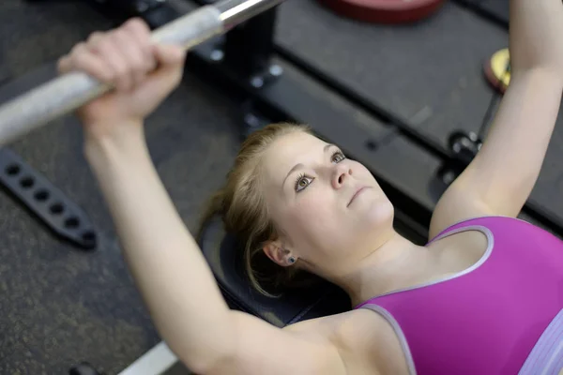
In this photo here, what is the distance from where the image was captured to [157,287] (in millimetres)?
724

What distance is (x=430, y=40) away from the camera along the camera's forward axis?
7.81 feet

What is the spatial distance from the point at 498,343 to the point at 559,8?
2.05ft

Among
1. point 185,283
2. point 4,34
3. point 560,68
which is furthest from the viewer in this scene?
point 4,34

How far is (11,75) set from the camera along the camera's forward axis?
1987mm

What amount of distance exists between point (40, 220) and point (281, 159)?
2.98 feet

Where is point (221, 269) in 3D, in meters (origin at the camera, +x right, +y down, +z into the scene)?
(-0.11, 0.16, 1.14)

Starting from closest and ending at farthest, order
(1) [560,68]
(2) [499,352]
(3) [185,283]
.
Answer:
(3) [185,283] → (2) [499,352] → (1) [560,68]

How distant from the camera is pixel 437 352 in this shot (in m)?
0.89

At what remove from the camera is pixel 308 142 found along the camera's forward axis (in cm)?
109

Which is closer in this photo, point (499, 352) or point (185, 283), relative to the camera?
point (185, 283)

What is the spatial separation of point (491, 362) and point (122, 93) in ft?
2.10

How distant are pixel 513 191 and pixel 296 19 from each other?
1.54 metres

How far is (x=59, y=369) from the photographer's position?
54.9 inches

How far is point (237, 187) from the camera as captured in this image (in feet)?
3.67

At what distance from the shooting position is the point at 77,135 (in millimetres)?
1873

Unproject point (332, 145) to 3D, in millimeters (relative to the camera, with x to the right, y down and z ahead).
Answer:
(94, -77, 1097)

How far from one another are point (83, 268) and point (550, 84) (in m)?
1.20

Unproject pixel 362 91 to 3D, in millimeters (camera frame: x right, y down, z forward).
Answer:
(292, -346, 2141)

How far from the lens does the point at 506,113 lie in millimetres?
1100

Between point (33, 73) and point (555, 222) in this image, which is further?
point (33, 73)

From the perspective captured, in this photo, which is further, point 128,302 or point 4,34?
point 4,34

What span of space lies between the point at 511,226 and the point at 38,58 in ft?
5.57
